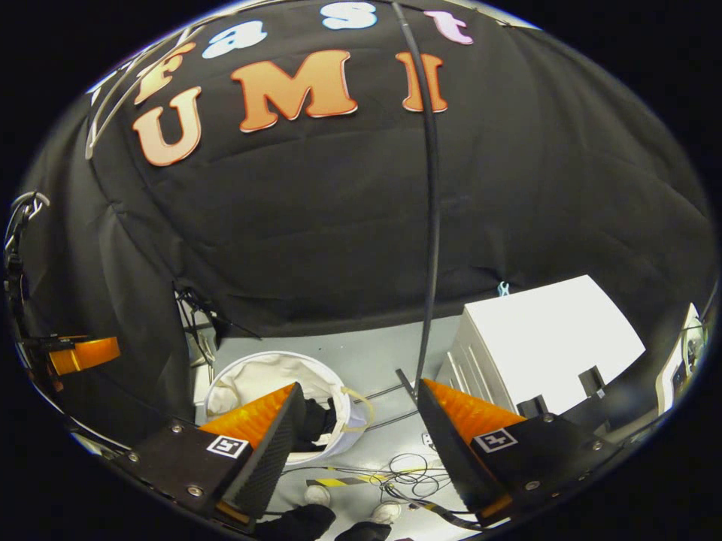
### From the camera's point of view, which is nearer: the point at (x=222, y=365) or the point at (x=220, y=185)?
the point at (x=220, y=185)

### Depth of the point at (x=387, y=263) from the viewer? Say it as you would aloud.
one hundred eight centimetres

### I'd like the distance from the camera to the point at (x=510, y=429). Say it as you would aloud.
six centimetres

